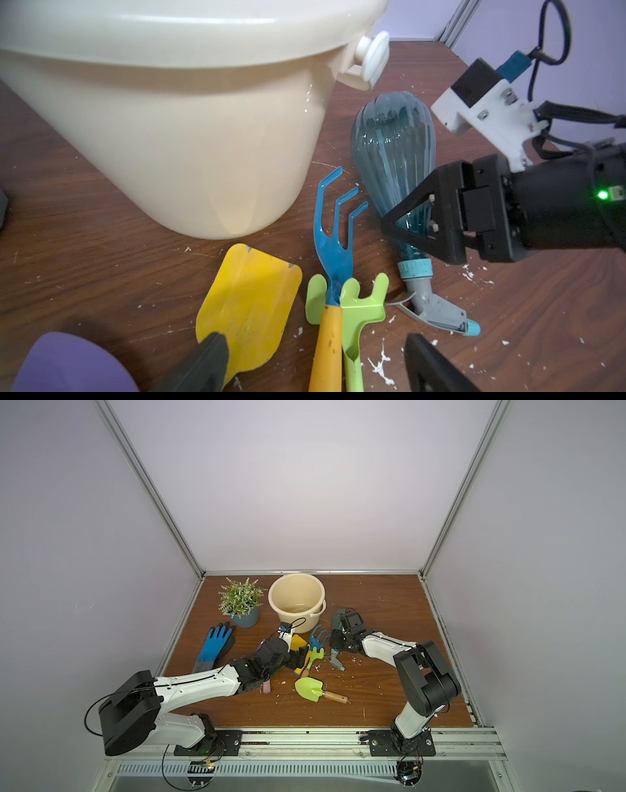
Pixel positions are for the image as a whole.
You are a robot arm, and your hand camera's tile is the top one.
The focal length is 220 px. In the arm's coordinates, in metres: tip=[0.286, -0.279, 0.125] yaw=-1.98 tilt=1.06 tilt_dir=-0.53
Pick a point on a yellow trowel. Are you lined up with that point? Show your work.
Yellow trowel: pixel (251, 305)
Going straight down, the gripper lands at: (288, 348)
Gap right in the image ≈ -0.033 m
Gap up in the image ≈ 0.029 m
Image right, in the arm's axes = (cos(yaw), sin(yaw)) = (cos(-1.98), sin(-1.98)) = (-0.398, -0.917)
Image up, in the arm's axes = (-sin(yaw), cos(yaw)) = (0.917, -0.398)
Move = gap right × image right + gap up × image up = -0.033 × (-0.398, -0.917) + 0.029 × (0.917, -0.398) = (0.040, 0.019) m
Target = tip + move = (0.286, -0.279) + (0.040, 0.019) = (0.326, -0.260) m
Length of the move = √(0.040² + 0.019²) = 0.044 m
Lined up (within 0.02 m)? 0.044 ≥ 0.02, so no
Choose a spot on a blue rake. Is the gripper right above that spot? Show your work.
Blue rake: pixel (333, 237)
Going straight down, the gripper lands at: (288, 348)
Gap right in the image ≈ 0.036 m
Gap up in the image ≈ 0.084 m
Image right, in the arm's axes = (cos(yaw), sin(yaw)) = (cos(-1.98), sin(-1.98)) = (-0.398, -0.917)
Image up, in the arm's axes = (-sin(yaw), cos(yaw)) = (0.917, -0.398)
Move = gap right × image right + gap up × image up = 0.036 × (-0.398, -0.917) + 0.084 × (0.917, -0.398) = (0.063, -0.066) m
Target = tip + move = (0.286, -0.279) + (0.063, -0.066) = (0.349, -0.345) m
Length of the move = √(0.063² + (-0.066)²) = 0.091 m
Lined up (within 0.02 m)? 0.091 ≥ 0.02, so no
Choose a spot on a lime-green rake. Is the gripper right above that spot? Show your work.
Lime-green rake: pixel (358, 305)
Going straight down, the gripper lands at: (288, 348)
Gap right in the image ≈ 0.059 m
Gap up in the image ≈ 0.030 m
Image right, in the arm's axes = (cos(yaw), sin(yaw)) = (cos(-1.98), sin(-1.98)) = (-0.398, -0.917)
Image up, in the arm's axes = (-sin(yaw), cos(yaw)) = (0.917, -0.398)
Move = gap right × image right + gap up × image up = 0.059 × (-0.398, -0.917) + 0.030 × (0.917, -0.398) = (0.004, -0.066) m
Target = tip + move = (0.286, -0.279) + (0.004, -0.066) = (0.290, -0.345) m
Length of the move = √(0.004² + (-0.066)²) = 0.066 m
Lined up (within 0.02 m)? 0.066 ≥ 0.02, so no
